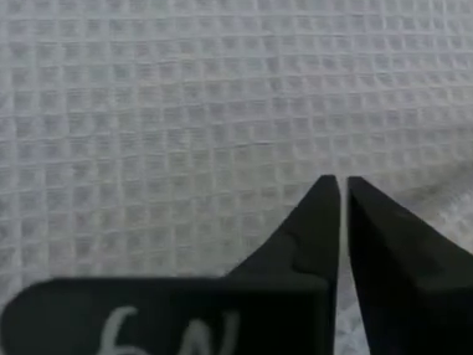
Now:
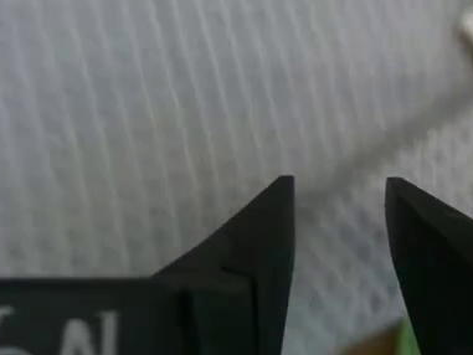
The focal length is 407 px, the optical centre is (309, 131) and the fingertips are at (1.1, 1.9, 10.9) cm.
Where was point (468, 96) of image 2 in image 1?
out of view
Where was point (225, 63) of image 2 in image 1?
[316, 100]
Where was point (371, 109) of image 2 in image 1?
[435, 153]
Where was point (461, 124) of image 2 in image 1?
out of view
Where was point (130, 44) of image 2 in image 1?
[235, 75]
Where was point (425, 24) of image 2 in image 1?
out of view
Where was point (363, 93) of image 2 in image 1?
[428, 138]
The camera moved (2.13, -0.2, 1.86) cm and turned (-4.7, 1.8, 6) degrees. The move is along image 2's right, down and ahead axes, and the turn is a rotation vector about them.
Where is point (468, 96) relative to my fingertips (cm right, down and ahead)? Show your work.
Same point in image 1: out of view, so can't triangulate
Estimated depth: about 14.4 cm
Right of the camera = (x - centre x) * depth / focal length = (468 - 309) * 14.4 / 407 = 5.6 cm
Down from the camera = (y - centre y) * depth / focal length = (96 - 131) * 14.4 / 407 = -1.2 cm
From the fingertips = (right, down, depth) - fingertips = (5.6, -1.2, 14.4) - (1.1, 1.9, 10.9) = (4.5, -3.1, 3.5) cm
Between the fingers? no
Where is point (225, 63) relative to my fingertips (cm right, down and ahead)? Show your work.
Same point in image 1: (316, 100)
Lens distortion: small
Corrected for the turn = (316, 100) rotated by (4.7, -1.8, -6) degrees = (298, 66)
Shift in x = 298 - 225 = 73 px
Pixels from centre = 298 - 309 = -11 px
Depth = (focal length * move right - pixels from centre * move ahead) / shift = (407 * 2.13 - (-11) * 1.86) / 73 = (866.91 - (-20.46)) / 73 = 887.37 / 73 = 12.2 cm
Right of the camera = (x - centre x) * depth / focal length = (225 - 309) * 12.2 / 407 = -2.5 cm
Down from the camera = (y - centre y) * depth / focal length = (63 - 131) * 12.2 / 407 = -2.0 cm
From the fingertips = (right, down, depth) - fingertips = (-2.5, -2.0, 12.2) - (1.1, 1.9, 10.9) = (-3.6, -3.9, 1.3) cm
Between the fingers? no
